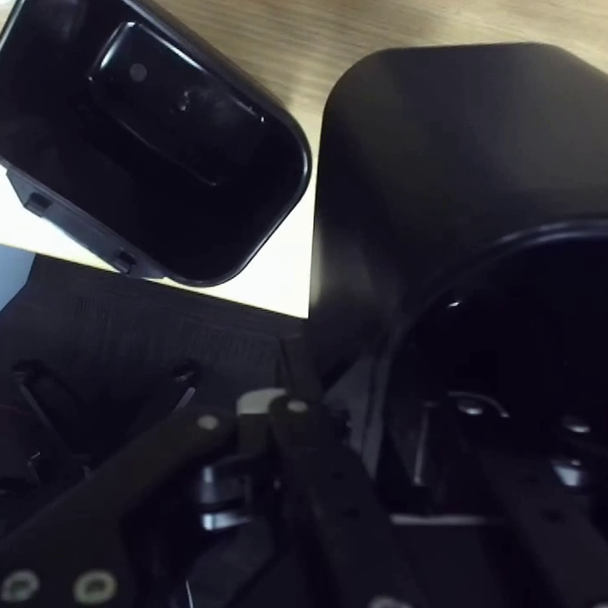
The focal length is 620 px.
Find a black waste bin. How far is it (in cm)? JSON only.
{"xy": [151, 150], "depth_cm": 52.2}
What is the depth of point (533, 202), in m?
0.131
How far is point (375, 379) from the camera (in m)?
0.140
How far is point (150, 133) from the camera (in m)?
0.522
